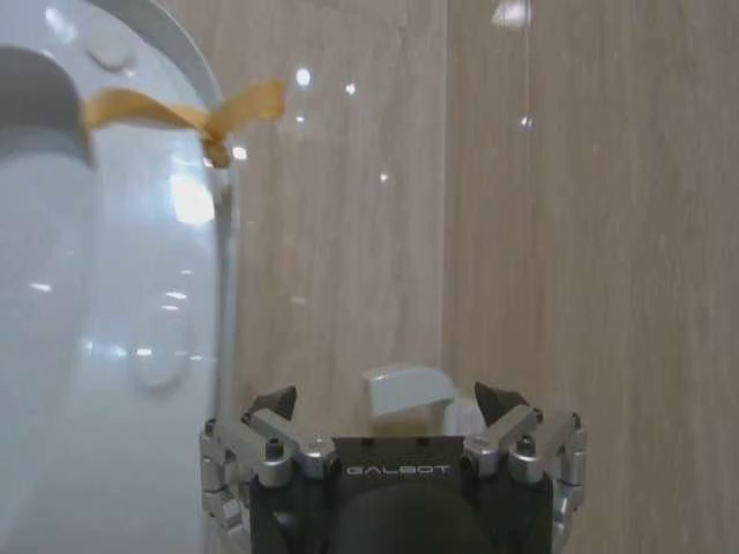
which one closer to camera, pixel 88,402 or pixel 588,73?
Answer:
From the camera's viewpoint, the closer of pixel 88,402 and pixel 588,73 is pixel 88,402.
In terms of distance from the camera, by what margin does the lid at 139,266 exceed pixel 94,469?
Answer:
The lid at 139,266 is farther from the camera than pixel 94,469 by 1.5 in.
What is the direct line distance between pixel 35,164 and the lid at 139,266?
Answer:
Going straight from pixel 35,164 to the lid at 139,266 covers 6.4 in.
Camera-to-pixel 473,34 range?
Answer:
The scene depth at pixel 473,34 is 24.3 in.
